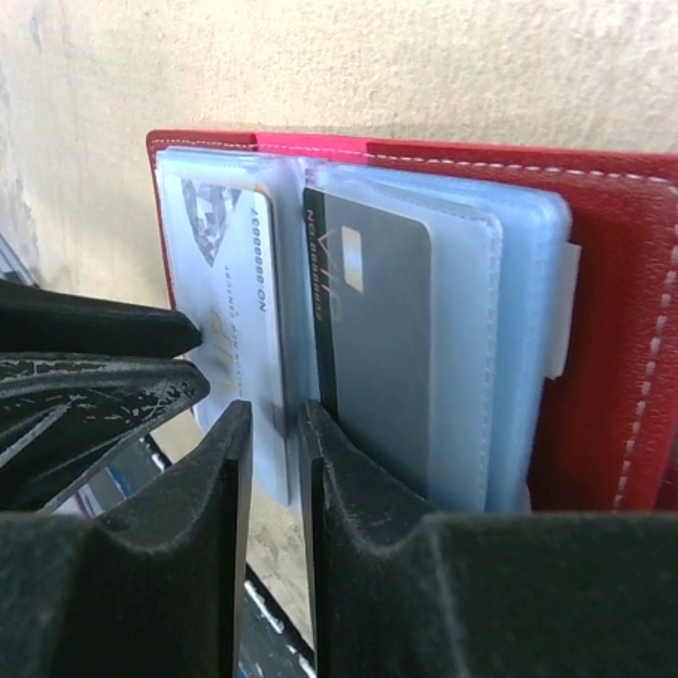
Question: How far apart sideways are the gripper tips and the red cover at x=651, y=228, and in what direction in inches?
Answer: right: 1.9

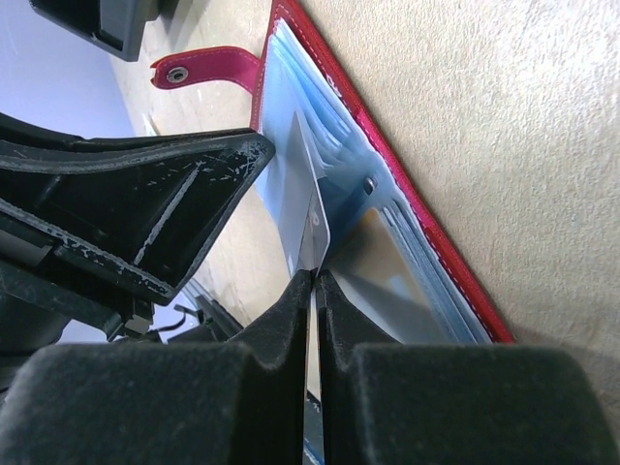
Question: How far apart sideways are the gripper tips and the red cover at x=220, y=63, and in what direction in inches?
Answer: left: 1.7

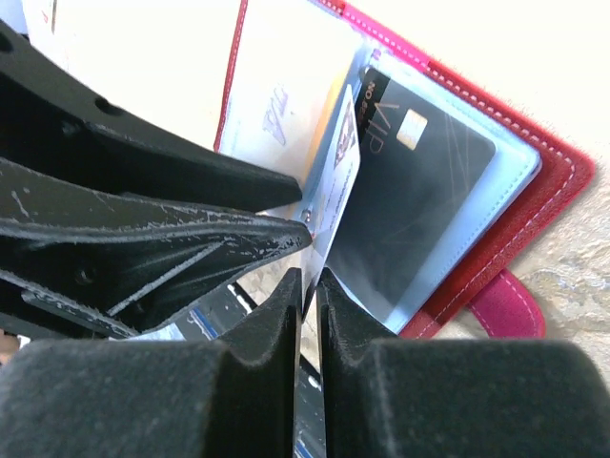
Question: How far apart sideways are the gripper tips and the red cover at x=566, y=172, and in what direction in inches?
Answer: right: 2.8

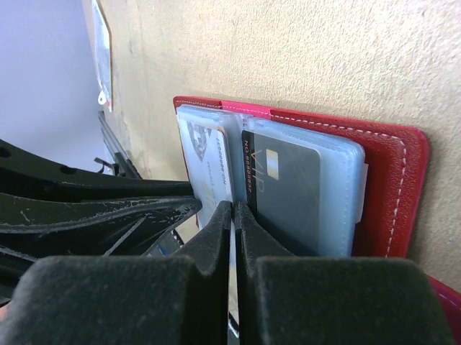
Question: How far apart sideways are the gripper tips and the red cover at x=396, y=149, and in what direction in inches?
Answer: right: 1.7

